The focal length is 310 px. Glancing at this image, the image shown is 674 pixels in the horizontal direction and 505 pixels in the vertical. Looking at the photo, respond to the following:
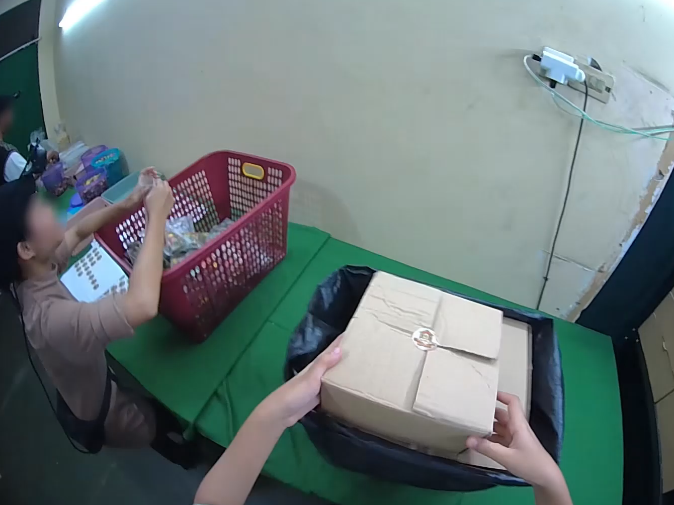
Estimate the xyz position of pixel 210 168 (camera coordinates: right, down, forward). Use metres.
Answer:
(-0.478, -0.304, 1.048)

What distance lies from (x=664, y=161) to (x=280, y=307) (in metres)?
1.212

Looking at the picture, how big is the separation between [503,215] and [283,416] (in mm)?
799

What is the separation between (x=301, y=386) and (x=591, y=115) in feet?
2.701

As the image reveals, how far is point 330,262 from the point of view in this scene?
107.4 cm

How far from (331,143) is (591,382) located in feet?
3.940

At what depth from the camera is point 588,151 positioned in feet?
1.830

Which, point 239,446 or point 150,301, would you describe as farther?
point 150,301

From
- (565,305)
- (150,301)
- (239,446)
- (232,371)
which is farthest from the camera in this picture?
(565,305)

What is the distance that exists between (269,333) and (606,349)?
1.177 meters

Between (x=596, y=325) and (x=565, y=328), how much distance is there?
0.466ft

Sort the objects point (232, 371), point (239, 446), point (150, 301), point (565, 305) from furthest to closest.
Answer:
1. point (565, 305)
2. point (232, 371)
3. point (150, 301)
4. point (239, 446)

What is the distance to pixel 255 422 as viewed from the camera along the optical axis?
30.7 cm

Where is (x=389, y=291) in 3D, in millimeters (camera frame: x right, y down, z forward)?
(73, 55, 426)

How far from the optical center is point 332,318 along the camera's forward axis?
0.514 metres

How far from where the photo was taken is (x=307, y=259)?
3.528 ft

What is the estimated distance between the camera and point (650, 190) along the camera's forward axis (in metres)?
0.509

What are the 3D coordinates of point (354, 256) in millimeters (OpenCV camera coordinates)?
(62, 14, 1109)

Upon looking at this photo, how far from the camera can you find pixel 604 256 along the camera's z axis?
2.273 ft

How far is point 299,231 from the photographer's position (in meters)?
1.180

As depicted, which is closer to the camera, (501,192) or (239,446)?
(239,446)

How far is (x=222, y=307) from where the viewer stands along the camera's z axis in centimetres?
81.1
